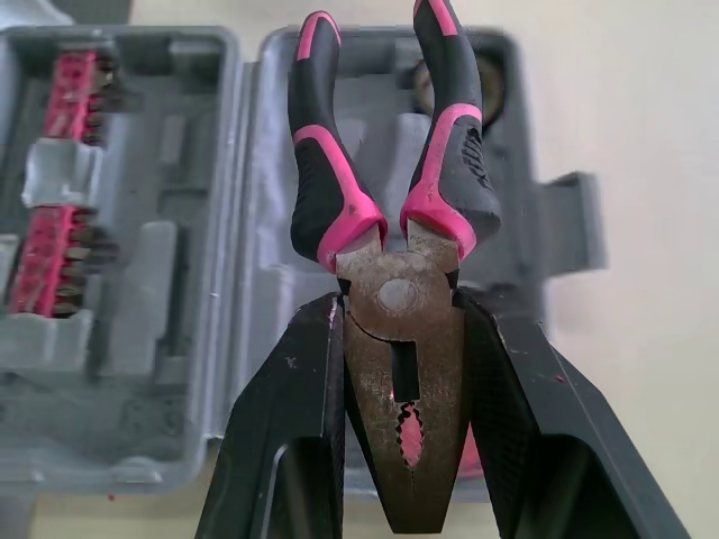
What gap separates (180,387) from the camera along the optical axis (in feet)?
0.550

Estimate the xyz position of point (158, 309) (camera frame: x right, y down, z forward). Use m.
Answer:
(-0.080, 0.015, 0.171)

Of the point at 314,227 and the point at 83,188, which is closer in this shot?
the point at 314,227

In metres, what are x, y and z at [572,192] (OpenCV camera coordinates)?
(0.082, -0.030, 0.170)

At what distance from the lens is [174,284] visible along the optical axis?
17.8 centimetres

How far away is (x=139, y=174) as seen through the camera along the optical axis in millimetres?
198

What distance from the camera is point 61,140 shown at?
0.626 ft

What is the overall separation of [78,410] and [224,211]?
97 mm

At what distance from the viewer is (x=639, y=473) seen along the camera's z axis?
0.177 feet

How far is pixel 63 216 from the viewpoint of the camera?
0.183 m

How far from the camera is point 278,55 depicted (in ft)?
0.663

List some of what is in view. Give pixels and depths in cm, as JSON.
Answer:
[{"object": "pliers", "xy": [399, 293], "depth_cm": 9.0}]

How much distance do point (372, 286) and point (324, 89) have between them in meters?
0.062

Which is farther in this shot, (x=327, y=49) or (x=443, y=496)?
(x=327, y=49)

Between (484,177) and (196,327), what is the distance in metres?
0.118

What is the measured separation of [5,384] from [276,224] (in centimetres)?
12.5

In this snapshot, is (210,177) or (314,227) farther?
(210,177)

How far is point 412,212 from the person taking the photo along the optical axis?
0.098 meters
